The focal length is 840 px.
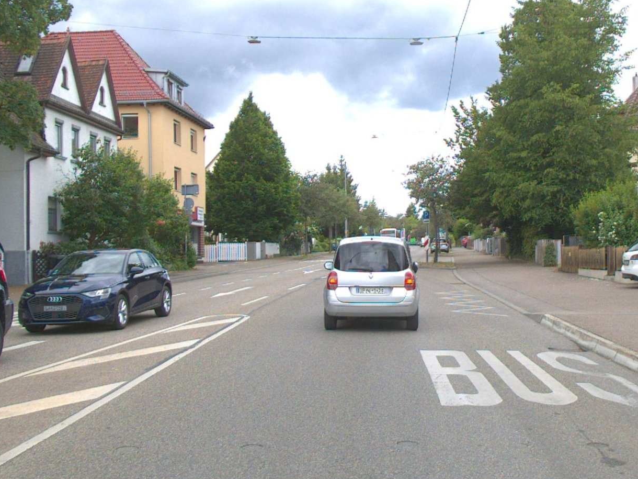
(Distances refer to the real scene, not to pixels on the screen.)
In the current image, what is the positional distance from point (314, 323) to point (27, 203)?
69.7 ft

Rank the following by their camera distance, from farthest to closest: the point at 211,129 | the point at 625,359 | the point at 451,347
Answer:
1. the point at 211,129
2. the point at 451,347
3. the point at 625,359

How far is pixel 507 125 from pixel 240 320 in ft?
95.7

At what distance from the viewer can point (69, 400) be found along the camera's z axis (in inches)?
328

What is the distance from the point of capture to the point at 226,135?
222ft

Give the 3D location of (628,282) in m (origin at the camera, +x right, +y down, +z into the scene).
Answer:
(9.44, 1.26, 25.11)

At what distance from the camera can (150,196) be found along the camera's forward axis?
1516 inches

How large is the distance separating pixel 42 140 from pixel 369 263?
24933 millimetres

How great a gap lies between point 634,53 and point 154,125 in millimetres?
27290

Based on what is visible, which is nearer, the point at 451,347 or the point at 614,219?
the point at 451,347

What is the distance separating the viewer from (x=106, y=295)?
1543 cm

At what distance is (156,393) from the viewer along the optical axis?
341 inches

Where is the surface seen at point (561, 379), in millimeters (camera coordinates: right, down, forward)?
(2700, 1480, 9212)

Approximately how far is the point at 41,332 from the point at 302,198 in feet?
171

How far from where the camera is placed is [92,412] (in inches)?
302

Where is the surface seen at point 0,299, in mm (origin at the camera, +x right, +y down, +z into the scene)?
(-4253, 759, 11692)

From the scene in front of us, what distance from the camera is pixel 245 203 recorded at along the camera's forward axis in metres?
64.6

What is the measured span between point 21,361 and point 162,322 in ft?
17.8

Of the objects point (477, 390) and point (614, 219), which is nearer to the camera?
point (477, 390)

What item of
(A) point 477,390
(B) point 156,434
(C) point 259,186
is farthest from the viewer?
(C) point 259,186

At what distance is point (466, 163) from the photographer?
44.8 metres

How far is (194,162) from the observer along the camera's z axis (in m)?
56.7

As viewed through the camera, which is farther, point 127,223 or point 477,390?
point 127,223
